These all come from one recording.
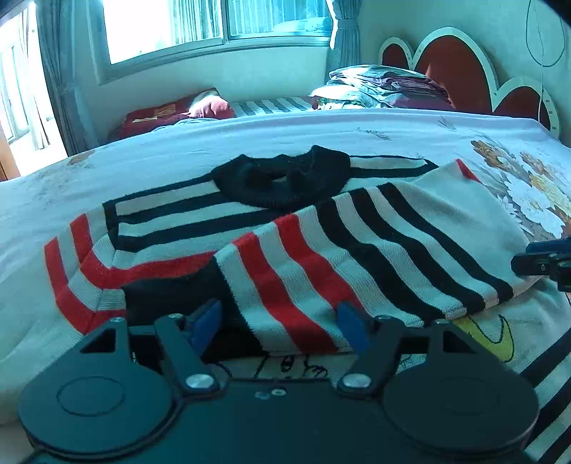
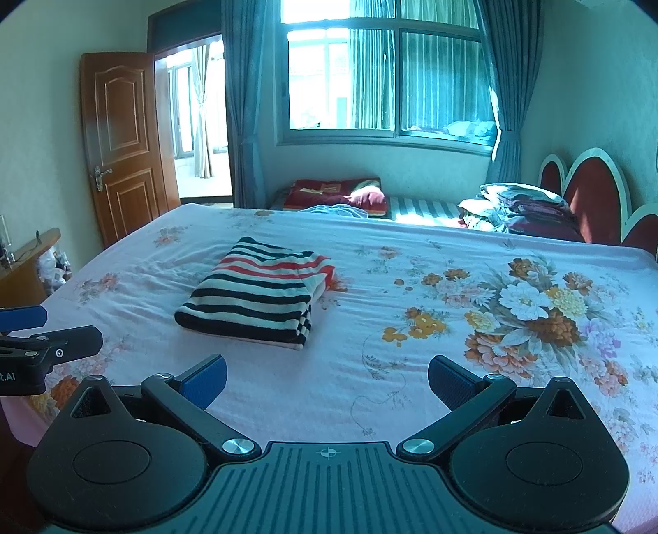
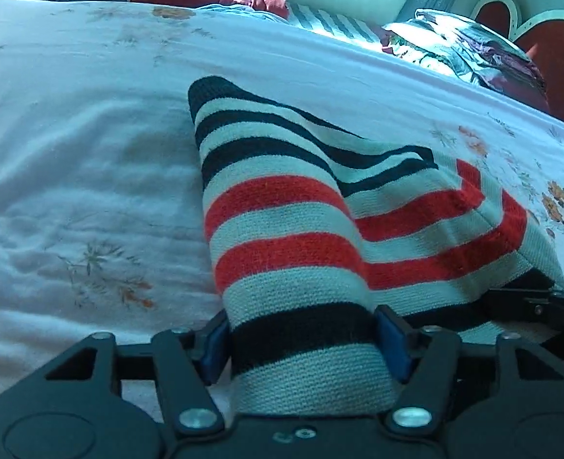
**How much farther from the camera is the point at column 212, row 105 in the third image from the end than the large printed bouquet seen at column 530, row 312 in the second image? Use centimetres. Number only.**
70.1

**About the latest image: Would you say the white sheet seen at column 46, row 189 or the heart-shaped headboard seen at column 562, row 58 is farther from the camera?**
heart-shaped headboard

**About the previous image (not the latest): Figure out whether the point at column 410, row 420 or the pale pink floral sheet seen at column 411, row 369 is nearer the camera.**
point at column 410, row 420

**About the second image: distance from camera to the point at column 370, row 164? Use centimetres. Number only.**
211.7

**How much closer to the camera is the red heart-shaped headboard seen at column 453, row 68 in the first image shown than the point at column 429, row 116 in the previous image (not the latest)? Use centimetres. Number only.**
93.8

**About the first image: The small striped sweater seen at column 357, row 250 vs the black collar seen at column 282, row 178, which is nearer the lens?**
small striped sweater

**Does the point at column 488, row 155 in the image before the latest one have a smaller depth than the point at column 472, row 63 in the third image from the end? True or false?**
false

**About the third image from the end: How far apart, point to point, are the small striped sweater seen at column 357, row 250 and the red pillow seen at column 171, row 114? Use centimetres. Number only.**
143.1

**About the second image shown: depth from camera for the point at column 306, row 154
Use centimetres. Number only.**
214.9

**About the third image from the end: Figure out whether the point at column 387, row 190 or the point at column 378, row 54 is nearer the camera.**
point at column 387, row 190

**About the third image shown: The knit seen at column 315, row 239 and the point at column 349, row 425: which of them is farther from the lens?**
knit seen at column 315, row 239

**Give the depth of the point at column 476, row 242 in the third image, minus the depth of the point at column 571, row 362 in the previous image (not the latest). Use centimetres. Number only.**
-19.3

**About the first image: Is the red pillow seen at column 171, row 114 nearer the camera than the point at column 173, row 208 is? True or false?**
false

